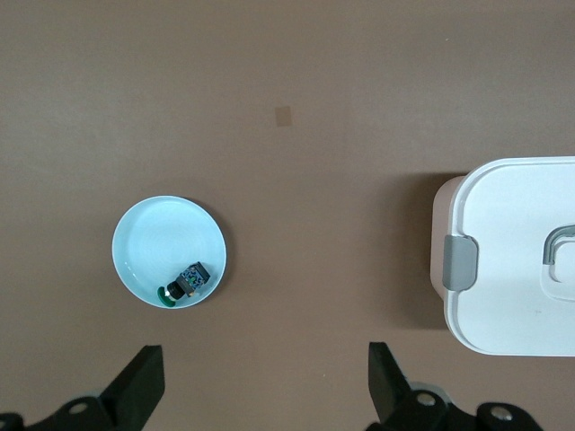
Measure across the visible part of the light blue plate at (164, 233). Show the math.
Physical span ≈ 18.5 cm
Edges: (112, 252), (225, 252)
Span in the image = 225 - 112 = 113 px
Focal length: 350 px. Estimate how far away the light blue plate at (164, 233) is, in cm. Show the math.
Depth = focal length × physical span / span in the image = 350 × 18.5 / 113 = 57.3 cm
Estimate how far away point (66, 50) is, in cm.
53.4
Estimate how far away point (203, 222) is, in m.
0.557
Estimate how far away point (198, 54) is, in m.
0.526
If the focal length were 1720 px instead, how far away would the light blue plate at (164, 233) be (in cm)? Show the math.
Depth = focal length × physical span / span in the image = 1720 × 18.5 / 113 = 281.6 cm
